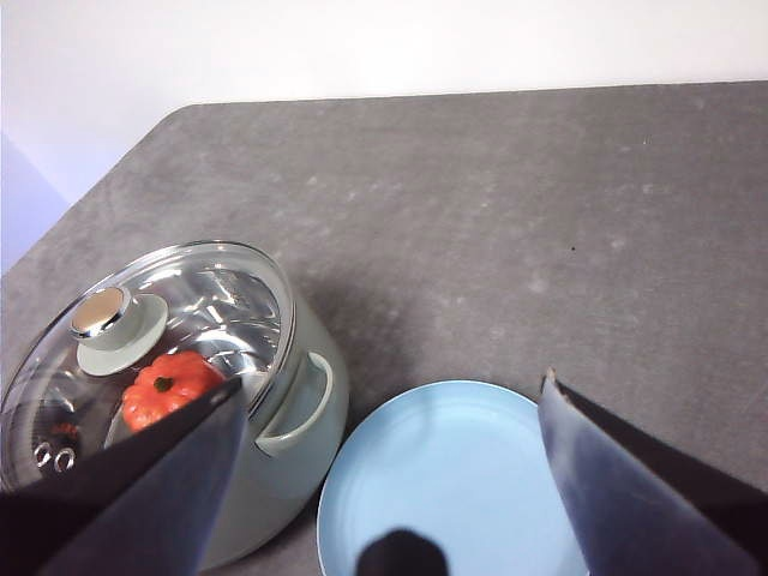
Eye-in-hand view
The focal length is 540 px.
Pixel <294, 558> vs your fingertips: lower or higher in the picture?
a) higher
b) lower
b
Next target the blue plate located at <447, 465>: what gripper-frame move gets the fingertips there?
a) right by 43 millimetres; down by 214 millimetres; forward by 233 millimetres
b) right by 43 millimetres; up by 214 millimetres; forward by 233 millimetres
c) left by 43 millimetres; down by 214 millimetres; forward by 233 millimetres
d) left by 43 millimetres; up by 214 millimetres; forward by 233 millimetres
a
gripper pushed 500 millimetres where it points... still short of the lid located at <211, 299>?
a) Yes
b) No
b
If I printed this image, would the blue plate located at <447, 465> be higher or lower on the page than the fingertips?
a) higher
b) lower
b
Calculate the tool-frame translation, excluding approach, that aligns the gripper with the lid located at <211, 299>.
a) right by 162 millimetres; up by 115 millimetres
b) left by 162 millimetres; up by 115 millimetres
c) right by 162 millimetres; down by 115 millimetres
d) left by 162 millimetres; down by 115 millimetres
d
